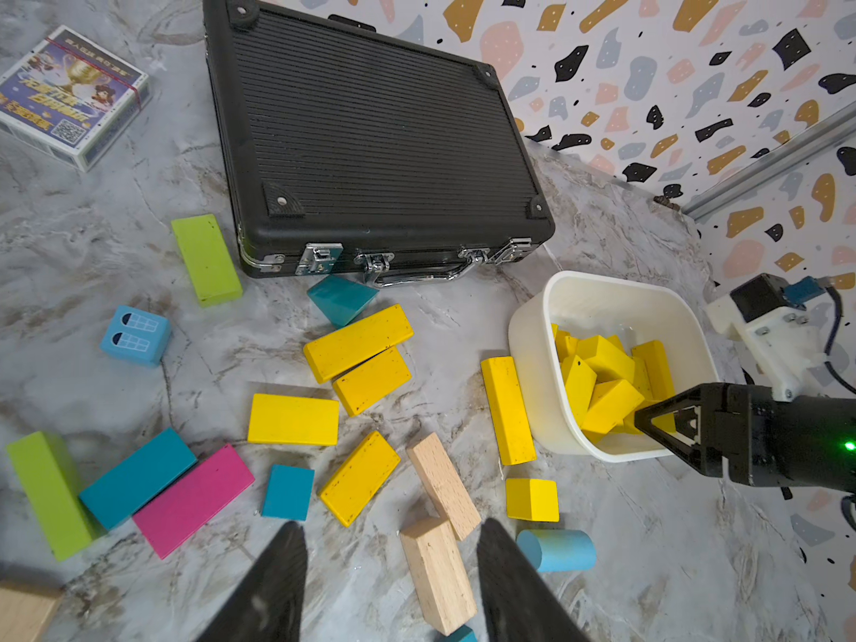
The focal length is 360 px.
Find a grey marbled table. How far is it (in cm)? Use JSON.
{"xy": [52, 222], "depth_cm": 24.0}
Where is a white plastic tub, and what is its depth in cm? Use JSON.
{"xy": [530, 344], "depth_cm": 32.8}
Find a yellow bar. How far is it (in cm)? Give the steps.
Location: (359, 478)
Endpoints: (342, 464), (377, 492)
Apparent size = √((377 − 342)² + (492 − 464)²) = 45 px
Actual size ≈ 3.1 cm
Distance = focal length × actual size / apparent size = 360 × 3.1 / 45 = 24.8 cm
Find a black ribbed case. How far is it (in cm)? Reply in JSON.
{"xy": [375, 145], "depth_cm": 29.4}
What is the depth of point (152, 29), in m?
0.312
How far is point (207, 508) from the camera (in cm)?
21.5
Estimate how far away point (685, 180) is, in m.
0.623
